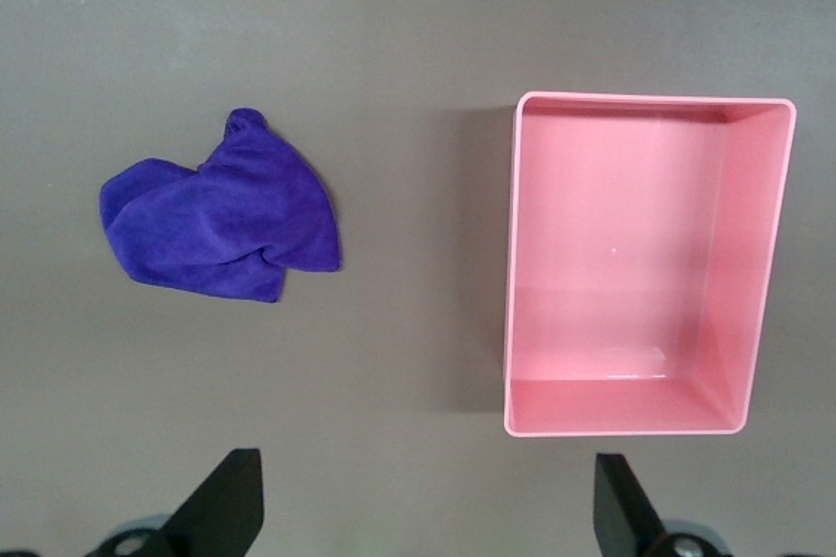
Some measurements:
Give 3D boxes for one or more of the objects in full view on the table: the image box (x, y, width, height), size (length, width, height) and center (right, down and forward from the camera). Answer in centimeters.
1. purple cloth: [99, 108, 242, 195], [21.3, 17.2, 3.7], [-19.5, -5.0, 57.1] cm
2. pink plastic bin: [504, 92, 291, 344], [32.1, 23.3, 8.7], [21.0, -1.3, 53.9] cm

